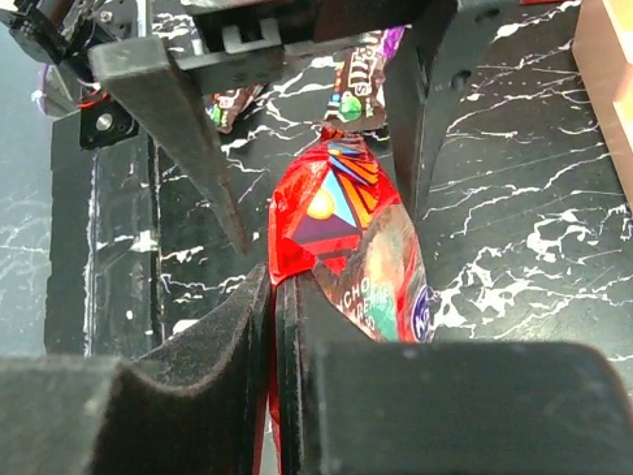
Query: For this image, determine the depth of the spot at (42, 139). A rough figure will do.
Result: 57 cm.
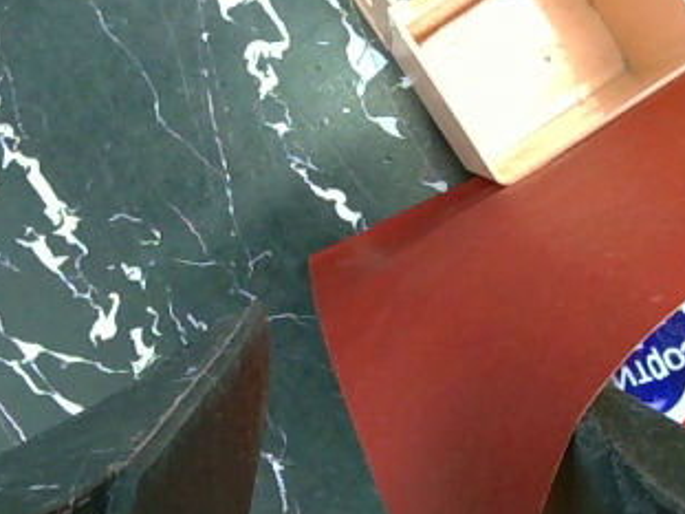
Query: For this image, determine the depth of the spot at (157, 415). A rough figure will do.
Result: 10 cm.
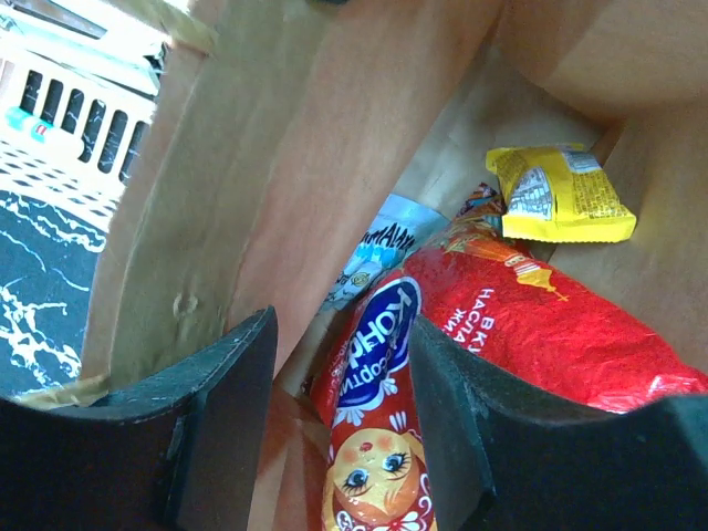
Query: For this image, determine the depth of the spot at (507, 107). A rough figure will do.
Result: 31 cm.
